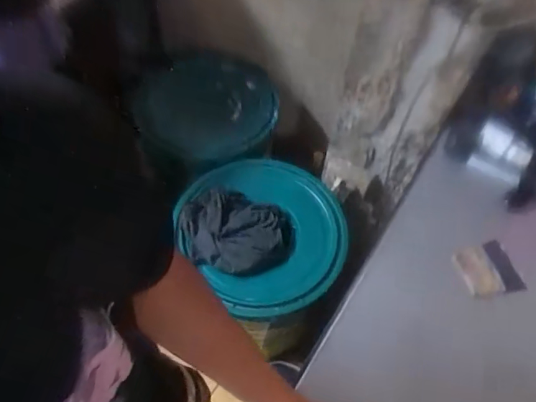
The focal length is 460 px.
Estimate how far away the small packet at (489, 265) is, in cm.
77.2
